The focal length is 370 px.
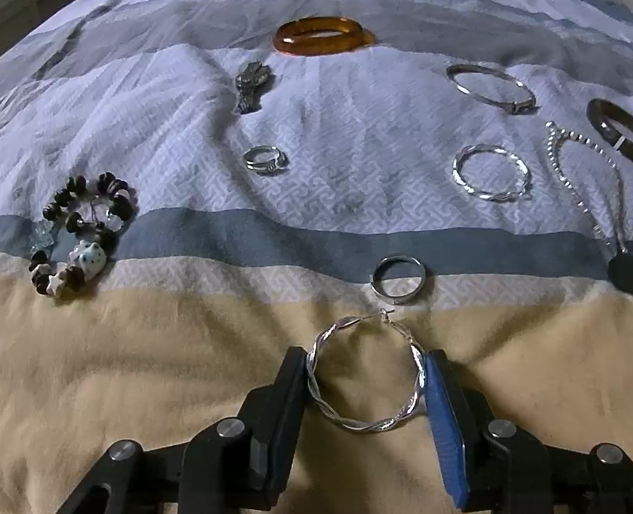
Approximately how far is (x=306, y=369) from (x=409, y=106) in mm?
160

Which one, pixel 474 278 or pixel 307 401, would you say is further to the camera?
pixel 474 278

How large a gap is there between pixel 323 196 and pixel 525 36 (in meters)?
0.33

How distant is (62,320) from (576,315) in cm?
20.3

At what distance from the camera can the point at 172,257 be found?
0.443 feet

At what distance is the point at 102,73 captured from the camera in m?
0.25

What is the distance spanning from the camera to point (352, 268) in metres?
0.13

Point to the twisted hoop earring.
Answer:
[366, 377]

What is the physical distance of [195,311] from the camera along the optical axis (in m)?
0.12

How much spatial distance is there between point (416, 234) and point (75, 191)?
0.561ft

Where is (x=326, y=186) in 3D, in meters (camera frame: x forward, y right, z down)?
(0.159, 0.004, -0.031)

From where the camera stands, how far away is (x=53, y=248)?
0.14 metres

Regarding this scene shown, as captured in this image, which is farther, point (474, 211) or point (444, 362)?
point (474, 211)

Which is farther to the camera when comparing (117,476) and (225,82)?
(225,82)

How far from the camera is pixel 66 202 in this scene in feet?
0.52

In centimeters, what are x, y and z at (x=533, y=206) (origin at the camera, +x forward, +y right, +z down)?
(14.9, 10.0, -2.5)

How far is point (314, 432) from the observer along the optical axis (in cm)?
9.7

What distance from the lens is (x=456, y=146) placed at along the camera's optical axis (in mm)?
174
